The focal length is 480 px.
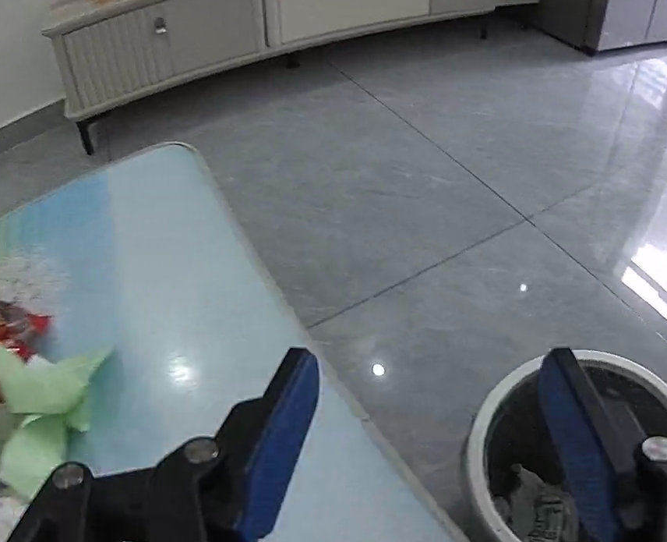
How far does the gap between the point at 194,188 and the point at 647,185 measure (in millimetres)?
1160

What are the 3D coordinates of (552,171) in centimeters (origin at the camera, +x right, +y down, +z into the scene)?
(54.7, -24.7, 109.5)

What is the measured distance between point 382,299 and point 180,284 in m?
0.60

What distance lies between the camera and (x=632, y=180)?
41.58 inches

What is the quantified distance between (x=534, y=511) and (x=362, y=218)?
26.86 inches

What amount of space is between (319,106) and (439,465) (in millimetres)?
1055

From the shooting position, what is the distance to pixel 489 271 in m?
0.89

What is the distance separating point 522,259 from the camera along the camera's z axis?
90.6cm

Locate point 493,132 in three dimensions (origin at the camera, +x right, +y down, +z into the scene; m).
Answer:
(0.431, -0.378, 1.218)

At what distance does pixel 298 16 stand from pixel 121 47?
1.789ft

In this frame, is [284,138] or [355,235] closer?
[355,235]

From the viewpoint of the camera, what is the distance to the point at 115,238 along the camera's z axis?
332 millimetres

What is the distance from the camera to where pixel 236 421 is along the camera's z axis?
93 mm

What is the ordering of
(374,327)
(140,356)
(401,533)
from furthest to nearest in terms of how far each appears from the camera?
(374,327)
(140,356)
(401,533)

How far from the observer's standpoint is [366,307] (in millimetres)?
858

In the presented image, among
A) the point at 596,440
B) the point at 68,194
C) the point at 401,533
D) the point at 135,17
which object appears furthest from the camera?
the point at 135,17

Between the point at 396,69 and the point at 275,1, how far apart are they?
47.8 centimetres

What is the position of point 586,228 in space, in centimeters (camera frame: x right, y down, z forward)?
(55.6, -9.0, 95.1)

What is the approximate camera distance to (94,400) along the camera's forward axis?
24.7 centimetres

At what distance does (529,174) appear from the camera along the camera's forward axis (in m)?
1.09

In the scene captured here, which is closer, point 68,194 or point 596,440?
point 596,440

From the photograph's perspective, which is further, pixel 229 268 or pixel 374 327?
pixel 374 327

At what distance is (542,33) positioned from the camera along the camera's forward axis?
5.741ft
